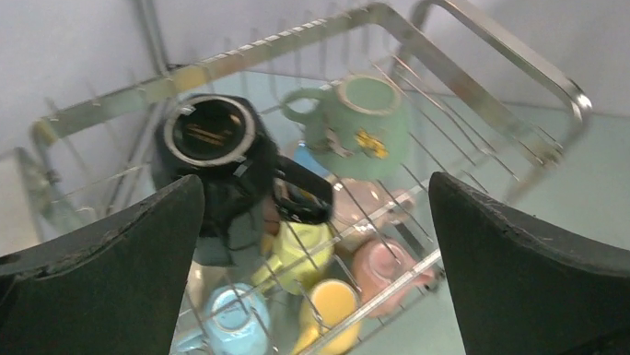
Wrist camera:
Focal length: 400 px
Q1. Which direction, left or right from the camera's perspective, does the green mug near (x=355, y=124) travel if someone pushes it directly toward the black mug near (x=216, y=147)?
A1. left

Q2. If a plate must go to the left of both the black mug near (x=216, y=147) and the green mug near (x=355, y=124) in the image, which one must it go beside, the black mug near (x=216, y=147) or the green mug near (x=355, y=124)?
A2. the black mug

